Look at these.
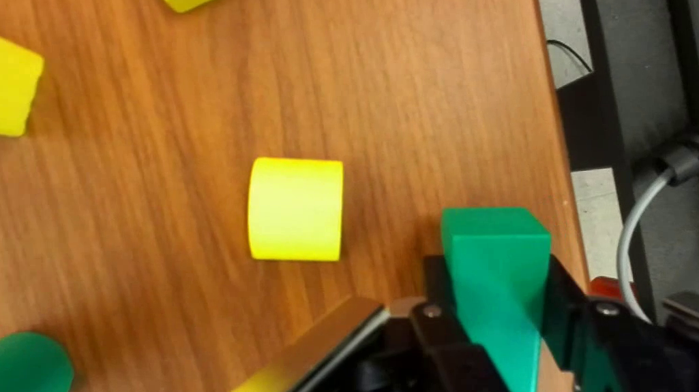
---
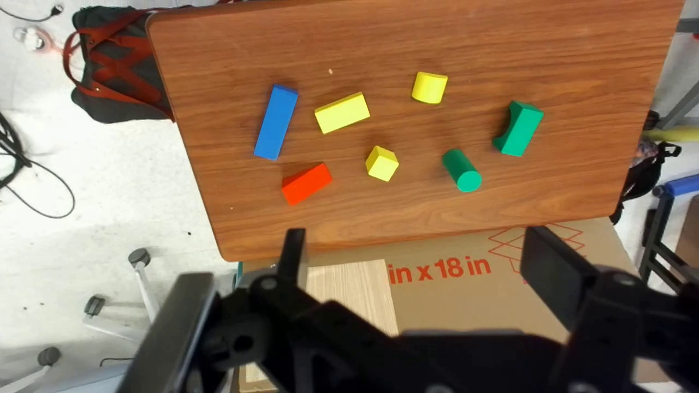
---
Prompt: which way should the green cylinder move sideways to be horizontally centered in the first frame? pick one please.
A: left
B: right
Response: B

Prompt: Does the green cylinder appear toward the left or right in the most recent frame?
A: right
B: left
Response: A

